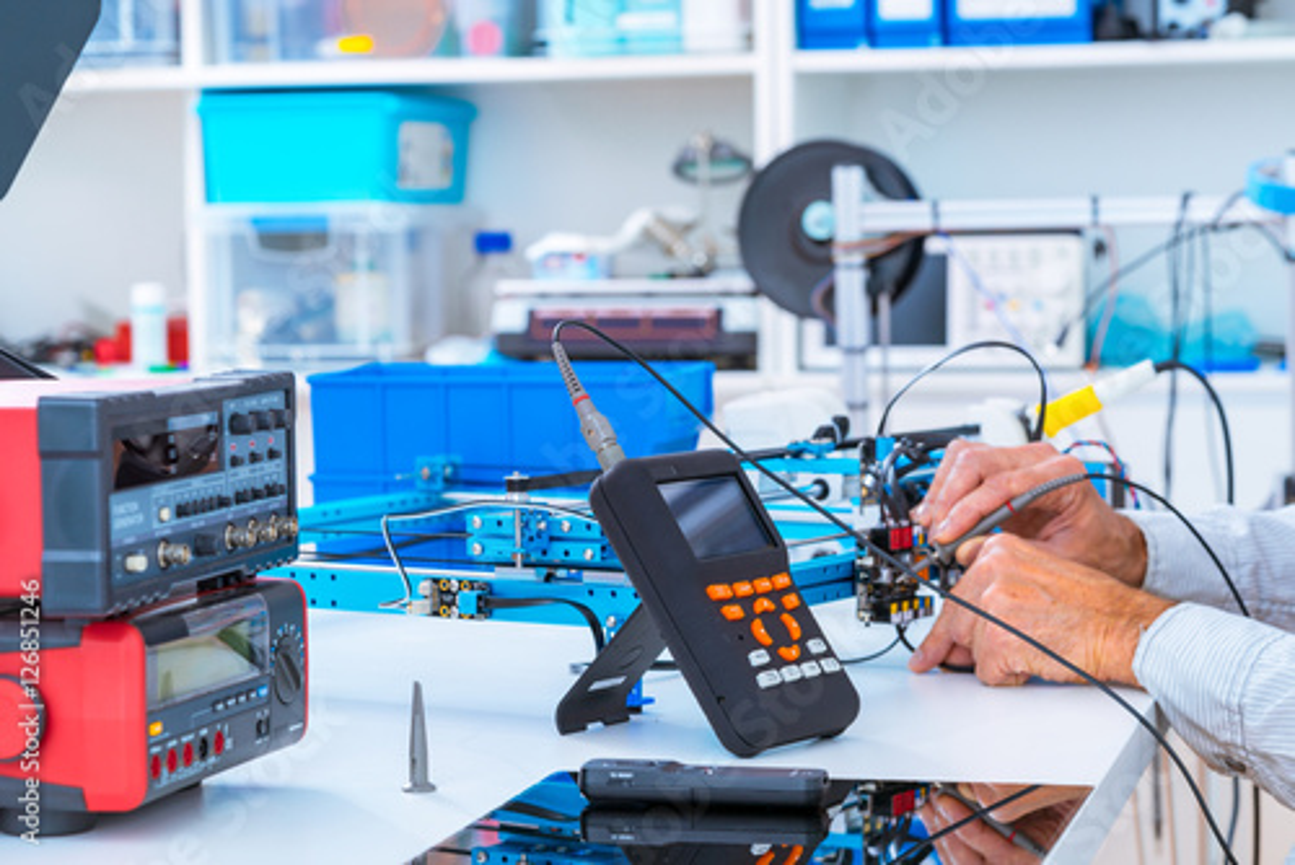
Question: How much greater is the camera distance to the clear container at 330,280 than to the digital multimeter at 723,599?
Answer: 1.58 metres

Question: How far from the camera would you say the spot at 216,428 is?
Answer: 1.34 metres

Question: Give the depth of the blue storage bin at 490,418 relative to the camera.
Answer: 1.93 metres

